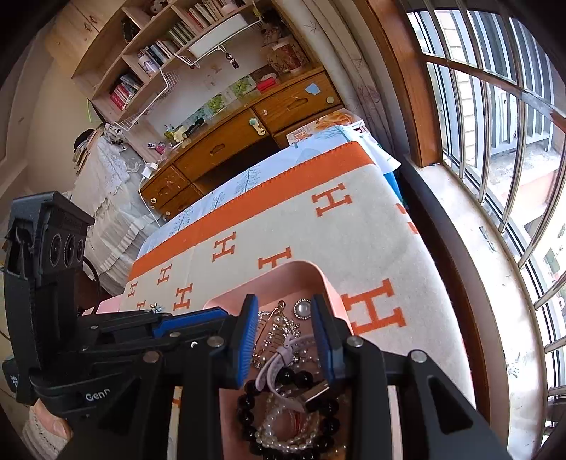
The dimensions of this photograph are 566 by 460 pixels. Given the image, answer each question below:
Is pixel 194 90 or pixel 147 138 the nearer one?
pixel 194 90

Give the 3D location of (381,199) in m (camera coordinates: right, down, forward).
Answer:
(0.110, -0.050, 0.221)

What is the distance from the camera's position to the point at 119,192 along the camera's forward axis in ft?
3.528

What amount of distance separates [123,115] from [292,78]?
108.2cm

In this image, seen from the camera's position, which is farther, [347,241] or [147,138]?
[147,138]

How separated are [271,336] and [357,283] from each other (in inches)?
3.62

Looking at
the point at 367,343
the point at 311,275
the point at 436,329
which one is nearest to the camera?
the point at 367,343

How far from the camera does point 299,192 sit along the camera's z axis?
0.305 meters

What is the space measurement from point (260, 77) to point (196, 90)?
0.431m

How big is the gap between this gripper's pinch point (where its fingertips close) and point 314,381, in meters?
0.073

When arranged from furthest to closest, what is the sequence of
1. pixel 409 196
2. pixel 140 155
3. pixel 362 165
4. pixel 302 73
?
pixel 140 155 > pixel 409 196 > pixel 302 73 > pixel 362 165

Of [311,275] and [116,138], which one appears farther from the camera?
[116,138]

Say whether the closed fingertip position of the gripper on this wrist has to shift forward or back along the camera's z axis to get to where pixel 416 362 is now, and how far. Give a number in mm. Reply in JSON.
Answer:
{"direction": "back", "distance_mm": 69}

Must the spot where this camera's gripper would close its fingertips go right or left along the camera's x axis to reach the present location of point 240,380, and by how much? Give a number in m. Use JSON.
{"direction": "left", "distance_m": 0.017}

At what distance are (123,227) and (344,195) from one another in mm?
1432

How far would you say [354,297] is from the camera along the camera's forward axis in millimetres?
177

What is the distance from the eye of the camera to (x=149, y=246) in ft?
1.817

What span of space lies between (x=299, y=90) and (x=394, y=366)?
2.974 ft

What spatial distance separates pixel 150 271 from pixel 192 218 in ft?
0.539

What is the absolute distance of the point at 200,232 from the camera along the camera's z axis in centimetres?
40.1

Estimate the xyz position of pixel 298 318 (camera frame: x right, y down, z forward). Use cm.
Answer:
(1.3, 6.8, 19.0)

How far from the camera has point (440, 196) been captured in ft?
1.801

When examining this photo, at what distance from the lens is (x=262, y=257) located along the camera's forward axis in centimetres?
26.7

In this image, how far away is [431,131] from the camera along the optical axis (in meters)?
0.526

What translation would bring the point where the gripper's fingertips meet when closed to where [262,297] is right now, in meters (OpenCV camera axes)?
(-0.022, 0.015, 0.078)

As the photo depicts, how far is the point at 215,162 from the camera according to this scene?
0.961 meters

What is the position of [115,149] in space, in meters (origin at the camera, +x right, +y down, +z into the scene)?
(-1.079, -0.608, 0.971)
